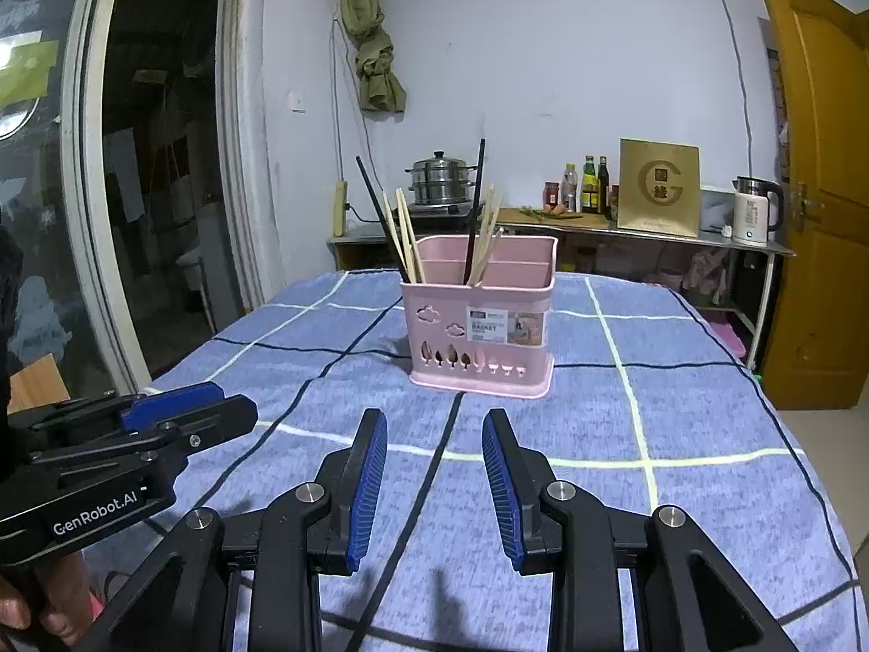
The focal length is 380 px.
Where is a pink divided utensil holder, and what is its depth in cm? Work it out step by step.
Position in the image: (496, 361)
Edge pixels: (405, 314), (547, 317)
Apparent size = √((547 − 405)² + (317 − 314)²) = 142 px
True size ≈ 13.7 cm
Depth = focal length × true size / apparent size = 380 × 13.7 / 142 = 36.7 cm
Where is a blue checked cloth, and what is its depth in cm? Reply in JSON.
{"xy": [648, 416], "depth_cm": 29.4}
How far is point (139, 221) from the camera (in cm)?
247.7
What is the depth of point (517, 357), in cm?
34.5
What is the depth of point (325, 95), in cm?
132.5
